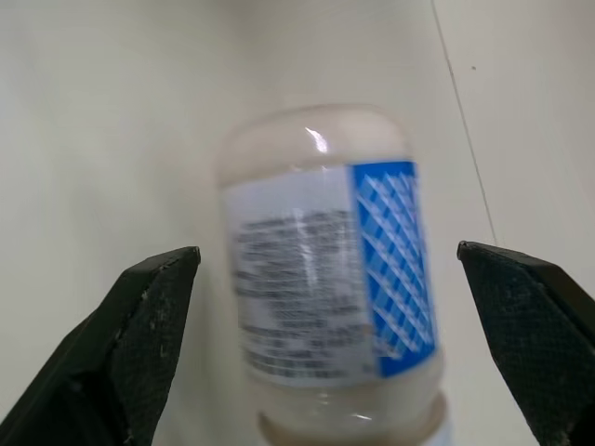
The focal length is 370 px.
### From the camera's point of view, is the small white bottle at column 329, row 279 more than 4 centimetres away?
a: Yes b: No
a: Yes

### Is the point at column 261, row 345 less than 20 centimetres away from where the picture was taken?
a: No b: Yes
b: Yes

### How far does the point at column 308, row 379 lie from the point of view of this shot?
a: 18 centimetres b: 5 centimetres c: 8 centimetres d: 12 centimetres
c: 8 centimetres

